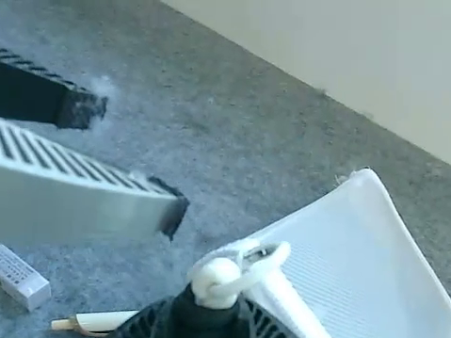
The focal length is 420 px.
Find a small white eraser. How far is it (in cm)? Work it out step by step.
Pixel: (9, 273)
Edges: (0, 280), (18, 257)
Size in pixels = sqrt((18 - 0)^2 + (280 - 257)^2) = 29 px
Real size: about 1.6 cm
Depth = focal length * real size / size in pixels = 420 * 1.6 / 29 = 23.2 cm
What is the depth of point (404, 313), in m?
0.284
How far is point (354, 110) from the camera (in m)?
0.496
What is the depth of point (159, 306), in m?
0.121
